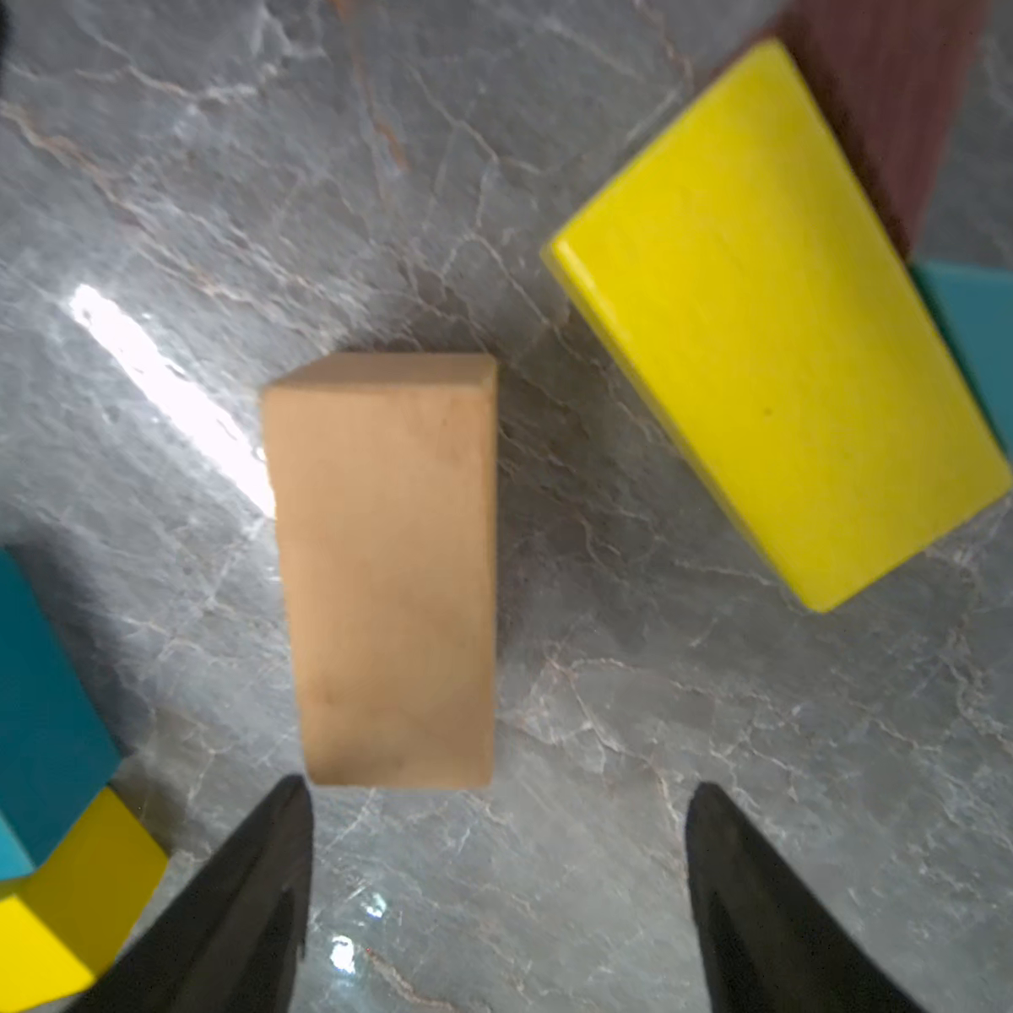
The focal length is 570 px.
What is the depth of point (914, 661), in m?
0.115
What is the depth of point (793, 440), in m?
0.070
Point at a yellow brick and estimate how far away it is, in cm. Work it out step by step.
Pixel: (729, 268)
Endpoints: (654, 140), (929, 542)
Apparent span = √((929 − 654)² + (542 − 140)²) = 487 px
Physical span ≈ 5.9 cm
Depth = focal length × physical span / apparent span = 570 × 5.9 / 487 = 6.9 cm
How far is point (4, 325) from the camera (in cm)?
9.5
